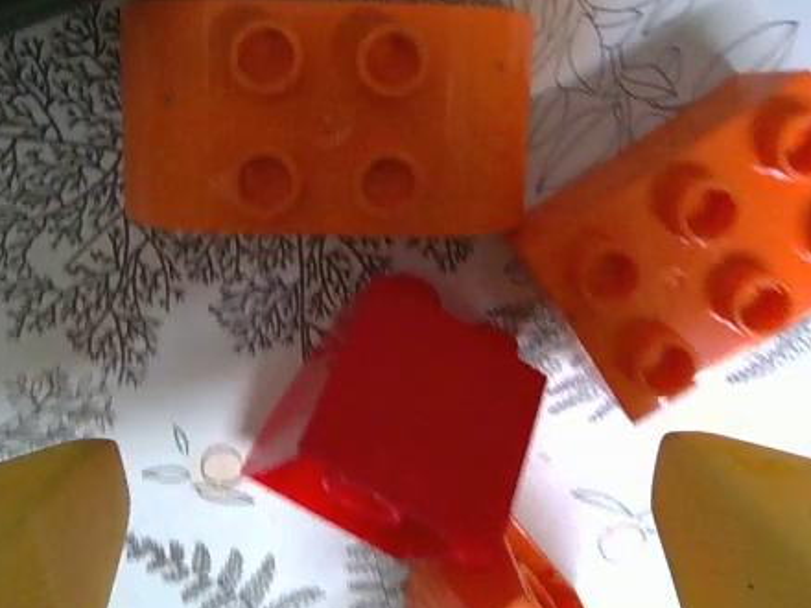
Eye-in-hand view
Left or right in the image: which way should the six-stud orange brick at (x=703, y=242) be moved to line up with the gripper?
left

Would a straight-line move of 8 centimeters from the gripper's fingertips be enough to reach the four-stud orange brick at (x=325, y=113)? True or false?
true

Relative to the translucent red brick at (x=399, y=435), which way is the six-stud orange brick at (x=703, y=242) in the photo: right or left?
right

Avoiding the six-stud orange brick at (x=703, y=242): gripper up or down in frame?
down

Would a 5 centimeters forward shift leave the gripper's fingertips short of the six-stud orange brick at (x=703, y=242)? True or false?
false

